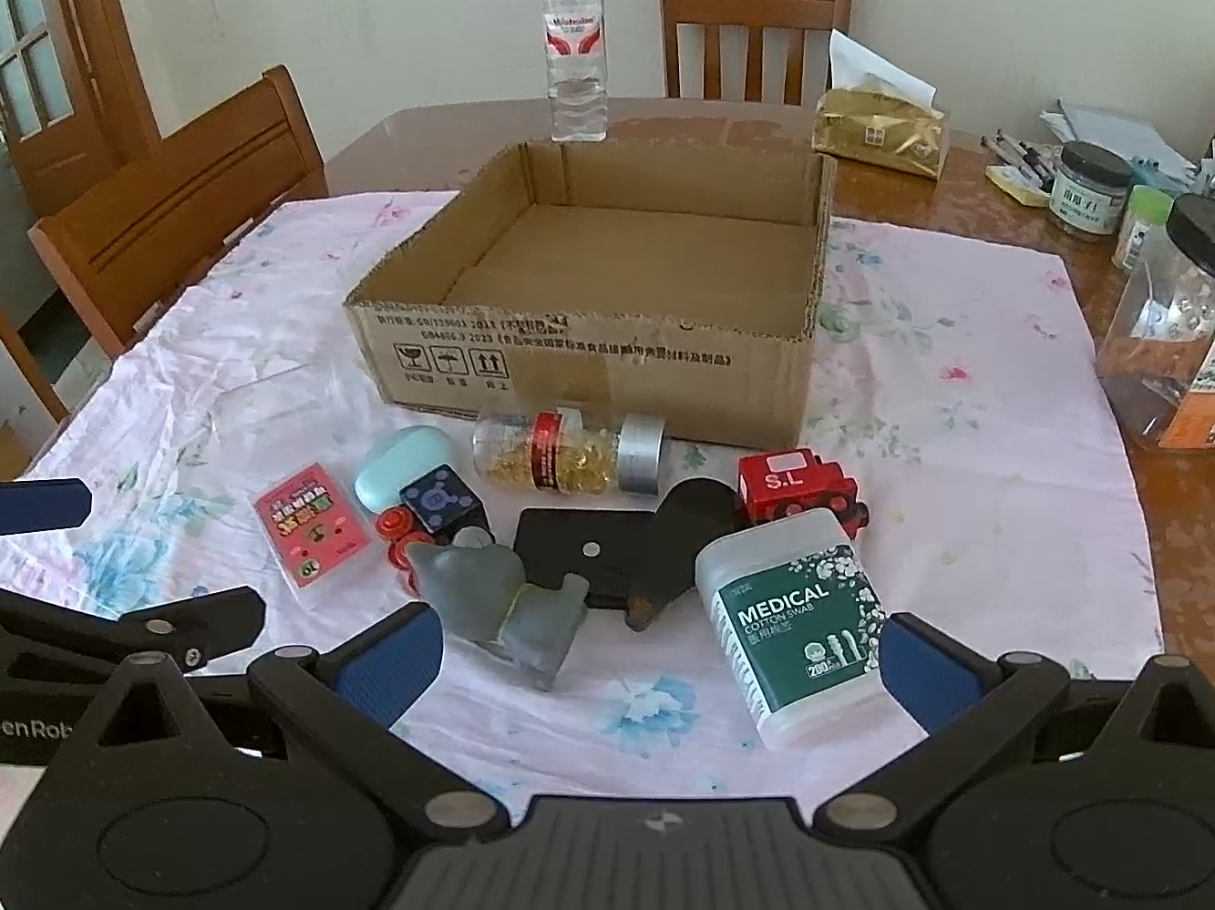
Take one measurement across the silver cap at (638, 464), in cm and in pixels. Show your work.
Real size ≈ 3.6 cm
Opposite edges: (636, 493), (643, 415)
Size in the image = sqrt((643 - 636)^2 + (493 - 415)^2) = 78 px
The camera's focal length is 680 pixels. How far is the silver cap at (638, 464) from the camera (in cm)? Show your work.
Distance = focal length * real size / size in the image = 680 * 3.6 / 78 = 31.4 cm
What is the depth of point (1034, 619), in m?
0.28
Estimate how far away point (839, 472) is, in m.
0.31
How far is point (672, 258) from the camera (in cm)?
46.5
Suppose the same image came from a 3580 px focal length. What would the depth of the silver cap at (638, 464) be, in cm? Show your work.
Distance = focal length * real size / size in the image = 3580 * 3.6 / 78 = 165.2 cm
